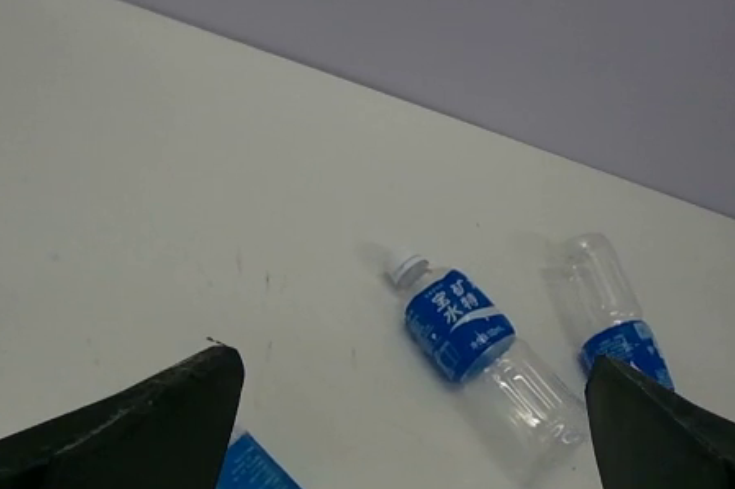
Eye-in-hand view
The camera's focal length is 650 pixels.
If the camera swivels sideways, in which direction, left or right, does the blue-labelled bottle @ <523, 409> get centred before it is lost? Format: JSON
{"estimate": "right"}
To bring the blue-labelled bottle @ <523, 409> to the middle of the view, should the image content be dragged left or right? Format: JSON
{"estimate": "left"}
